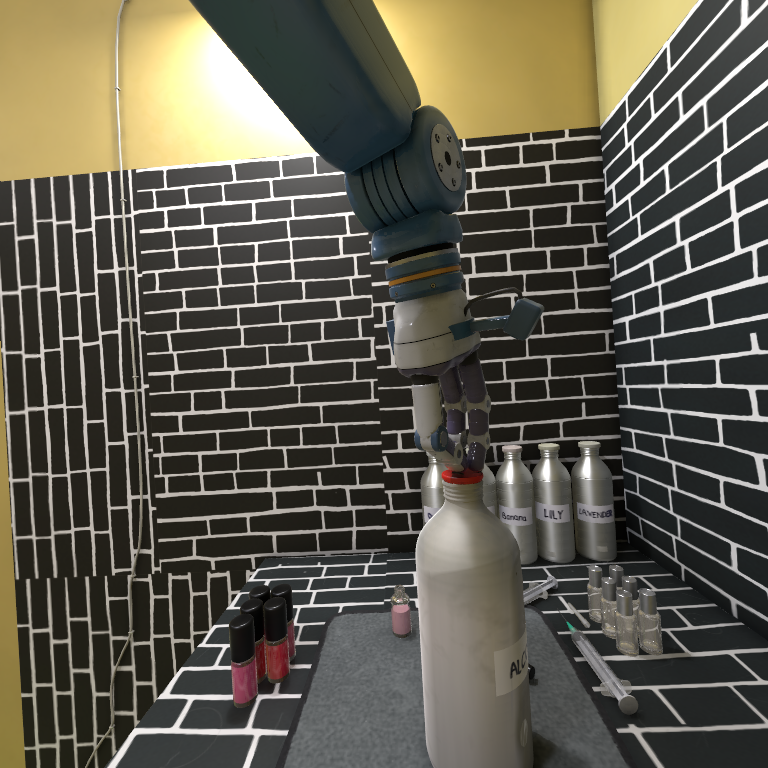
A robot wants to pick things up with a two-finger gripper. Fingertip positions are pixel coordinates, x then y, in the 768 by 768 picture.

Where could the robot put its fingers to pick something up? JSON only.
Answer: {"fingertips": [[219, 655], [265, 640]]}

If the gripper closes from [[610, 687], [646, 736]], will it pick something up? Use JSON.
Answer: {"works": false, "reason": "blocked"}

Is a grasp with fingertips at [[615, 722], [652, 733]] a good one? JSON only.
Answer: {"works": false, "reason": "misses"}

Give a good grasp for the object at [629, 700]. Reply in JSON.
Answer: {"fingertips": [[600, 711], [654, 708]]}

